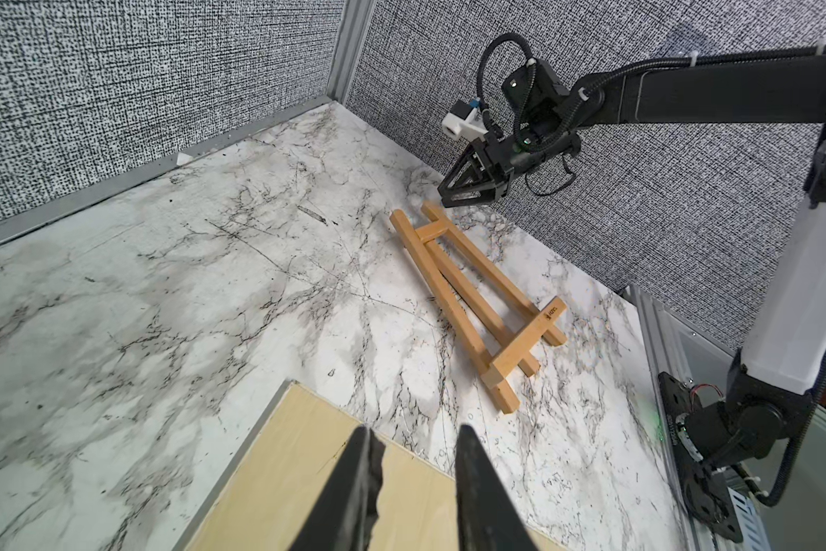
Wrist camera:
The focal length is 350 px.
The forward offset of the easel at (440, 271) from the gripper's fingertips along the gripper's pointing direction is 34.7 centimetres.
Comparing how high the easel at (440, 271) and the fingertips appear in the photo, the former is higher.
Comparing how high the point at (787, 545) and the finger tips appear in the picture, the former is lower.
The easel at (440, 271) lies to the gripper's right.
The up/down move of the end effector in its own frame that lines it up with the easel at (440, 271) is 16.3 centimetres down.
